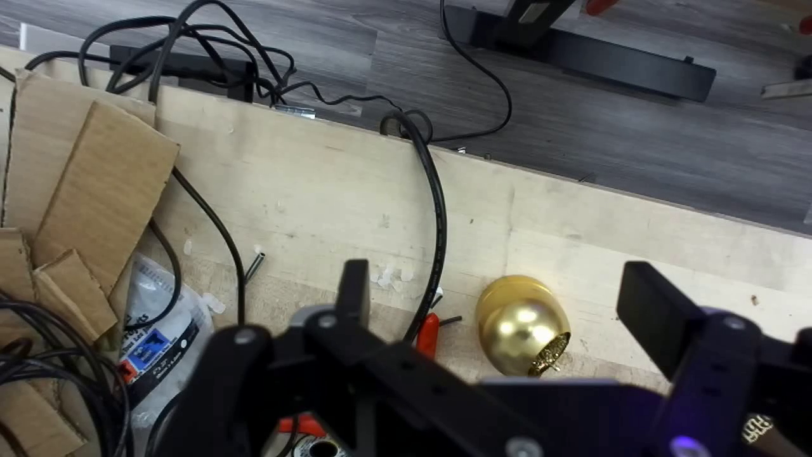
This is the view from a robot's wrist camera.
(1) Considering only the image's vertical axis, to reach the cup, which way does the gold tip cleaner need to move?
Solution: Down
(2) Which side of the image would the gold tip cleaner move toward on its way to the cup, the left or the right?
Solution: Right
(3) Based on the image, is the gold tip cleaner more than 30mm across? Write 1 for yes and 0 for no.
Solution: 1
